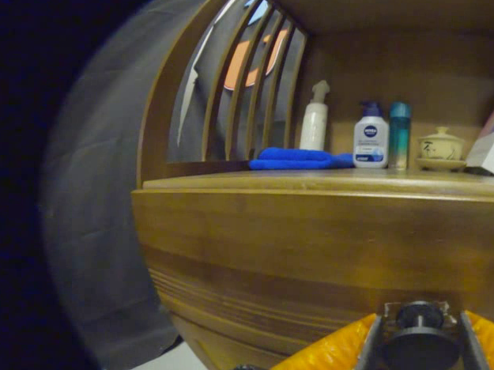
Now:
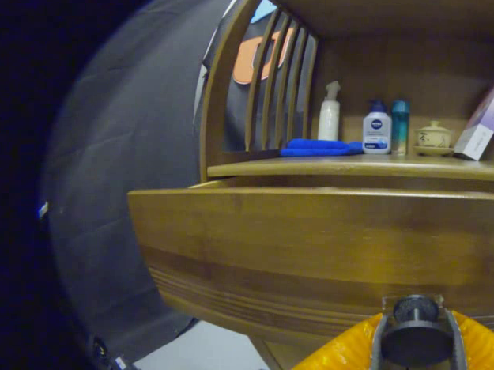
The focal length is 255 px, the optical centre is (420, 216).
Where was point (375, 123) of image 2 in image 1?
[369, 130]
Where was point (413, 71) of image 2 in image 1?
[416, 70]
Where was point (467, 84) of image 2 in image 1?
[479, 85]
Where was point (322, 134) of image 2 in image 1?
[304, 143]
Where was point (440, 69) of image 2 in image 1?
[448, 68]
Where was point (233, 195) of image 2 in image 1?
moved
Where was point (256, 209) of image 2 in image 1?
moved
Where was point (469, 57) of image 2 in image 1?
[480, 55]
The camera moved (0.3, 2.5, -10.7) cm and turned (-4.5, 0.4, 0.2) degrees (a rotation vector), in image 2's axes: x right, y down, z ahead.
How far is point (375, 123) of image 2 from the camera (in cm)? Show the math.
In image 1: (369, 130)
Lens distortion: too large to triangulate
Estimated depth ≈ 50.2 cm
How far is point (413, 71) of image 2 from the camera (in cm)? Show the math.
In image 1: (416, 70)
Lens distortion: too large to triangulate
Estimated depth ≈ 50.6 cm
